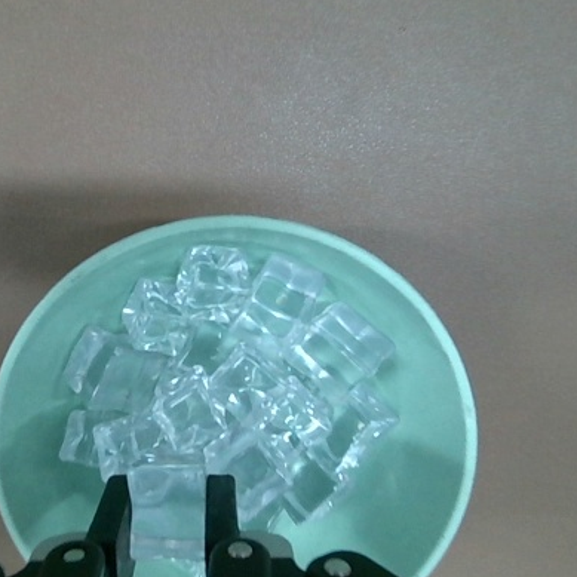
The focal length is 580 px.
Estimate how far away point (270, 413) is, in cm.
17.9
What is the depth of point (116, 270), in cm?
16.9
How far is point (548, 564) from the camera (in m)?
0.221
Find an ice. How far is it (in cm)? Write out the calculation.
Position in the image: (338, 349)
Endpoints: (312, 379), (363, 319)
Apparent size = √((363 - 312)² + (379 - 319)²) = 79 px
Real size ≈ 2.4 cm
Depth = focal length · real size / apparent size = 580 · 2.4 / 79 = 17.6 cm
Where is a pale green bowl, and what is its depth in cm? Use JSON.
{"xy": [401, 518], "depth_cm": 17.2}
